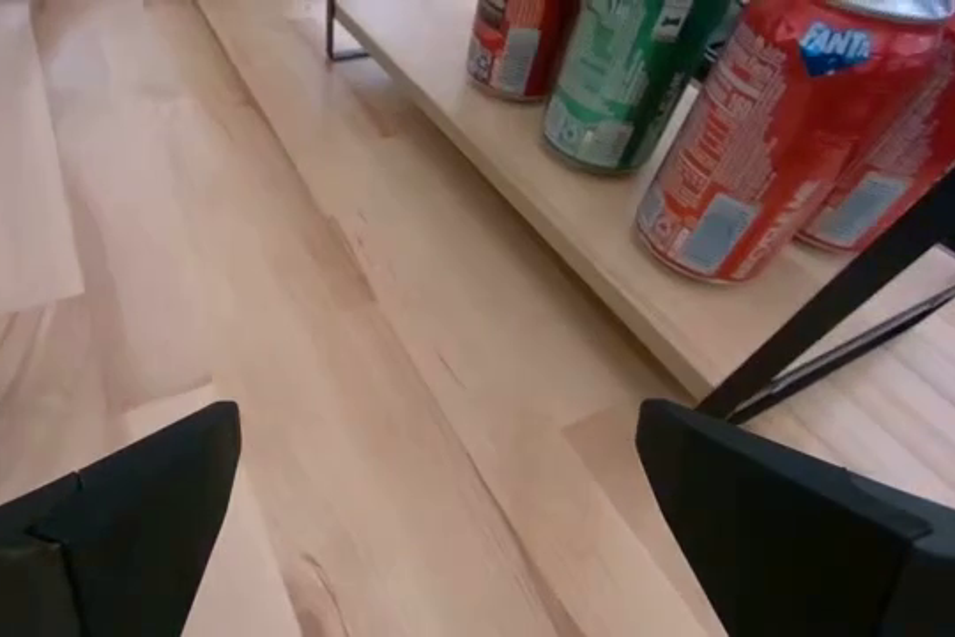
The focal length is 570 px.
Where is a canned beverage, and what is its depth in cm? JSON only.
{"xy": [888, 177], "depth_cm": 25.8}
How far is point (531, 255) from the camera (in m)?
0.343
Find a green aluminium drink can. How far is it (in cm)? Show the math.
Pixel: (634, 53)
Edge pixels: (572, 40), (679, 96)
Size in pixels = √((679 - 572)² + (96 - 40)²) = 121 px
Physical size ≈ 5.9 cm
Depth = focal length · physical size / size in pixels = 570 · 5.9 / 121 = 27.8 cm
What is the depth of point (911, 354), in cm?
32.1
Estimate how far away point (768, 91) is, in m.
0.205
